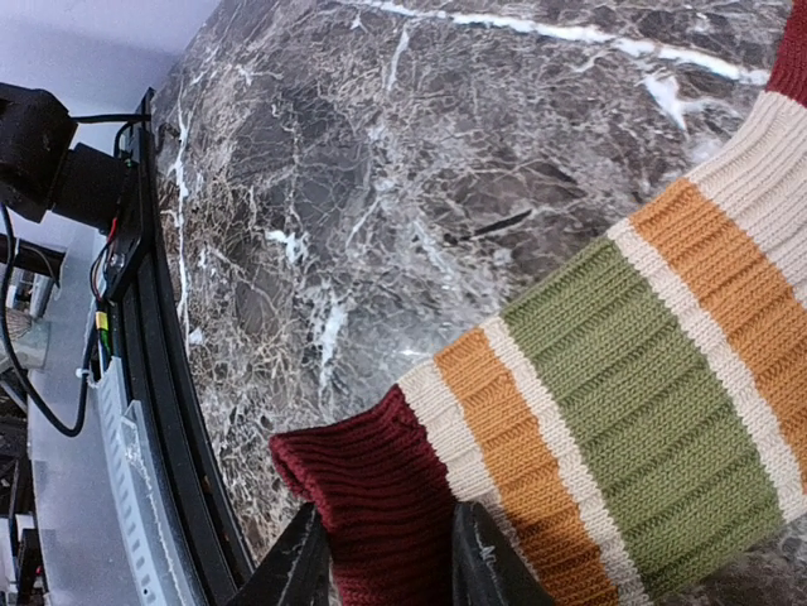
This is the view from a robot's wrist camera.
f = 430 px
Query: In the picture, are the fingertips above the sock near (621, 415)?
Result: no
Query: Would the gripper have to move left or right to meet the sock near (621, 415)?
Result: right
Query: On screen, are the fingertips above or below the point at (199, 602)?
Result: above
